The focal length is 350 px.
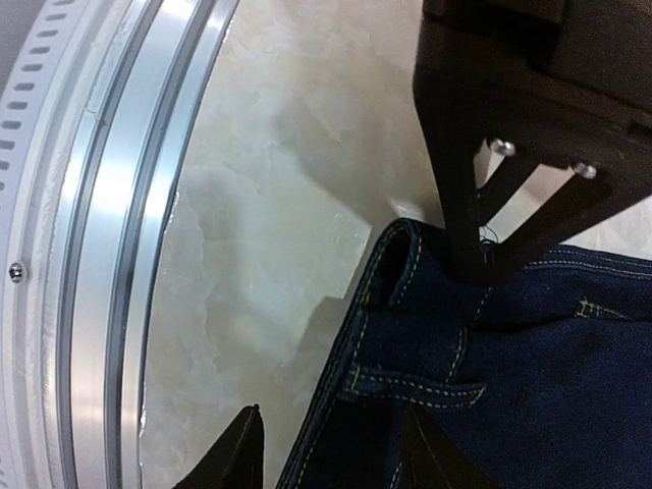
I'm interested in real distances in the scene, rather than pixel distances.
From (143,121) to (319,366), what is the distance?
0.427 feet

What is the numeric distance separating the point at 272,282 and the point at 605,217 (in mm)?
117

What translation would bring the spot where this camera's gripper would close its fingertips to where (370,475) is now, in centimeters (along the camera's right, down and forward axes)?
(1.4, 2.8, 0.9)

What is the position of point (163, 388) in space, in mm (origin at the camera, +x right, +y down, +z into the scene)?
(-72, 63, 131)

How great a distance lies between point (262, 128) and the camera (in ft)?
0.449

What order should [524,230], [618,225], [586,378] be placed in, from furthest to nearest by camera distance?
[618,225]
[586,378]
[524,230]

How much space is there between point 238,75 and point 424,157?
88mm

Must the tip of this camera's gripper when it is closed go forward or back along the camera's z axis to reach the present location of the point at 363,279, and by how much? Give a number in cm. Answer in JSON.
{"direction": "forward", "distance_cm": 3.4}

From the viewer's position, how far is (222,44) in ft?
0.444

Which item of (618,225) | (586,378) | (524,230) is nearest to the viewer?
(524,230)

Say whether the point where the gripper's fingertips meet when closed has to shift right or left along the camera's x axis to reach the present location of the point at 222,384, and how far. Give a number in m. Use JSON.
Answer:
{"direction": "left", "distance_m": 0.045}

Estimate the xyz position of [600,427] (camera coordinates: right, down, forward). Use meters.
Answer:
(0.135, 0.091, 0.118)

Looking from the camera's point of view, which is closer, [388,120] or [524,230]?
[524,230]

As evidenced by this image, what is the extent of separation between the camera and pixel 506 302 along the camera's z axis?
0.414ft

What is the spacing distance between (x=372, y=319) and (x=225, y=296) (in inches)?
2.46

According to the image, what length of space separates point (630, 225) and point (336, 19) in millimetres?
203

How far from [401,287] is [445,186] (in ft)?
0.153

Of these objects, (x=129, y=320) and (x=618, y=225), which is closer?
(x=129, y=320)

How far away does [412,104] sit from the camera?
14.3 cm

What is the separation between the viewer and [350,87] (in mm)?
141

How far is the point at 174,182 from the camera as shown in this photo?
0.133 metres

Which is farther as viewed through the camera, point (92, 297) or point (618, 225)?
point (618, 225)

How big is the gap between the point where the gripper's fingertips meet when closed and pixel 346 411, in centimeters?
0.8

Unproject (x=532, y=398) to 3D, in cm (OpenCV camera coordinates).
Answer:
(8.4, 6.4, 11.6)

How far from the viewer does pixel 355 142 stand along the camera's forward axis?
14.0 centimetres

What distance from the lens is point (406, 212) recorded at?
0.142 m

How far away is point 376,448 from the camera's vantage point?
10.2 cm
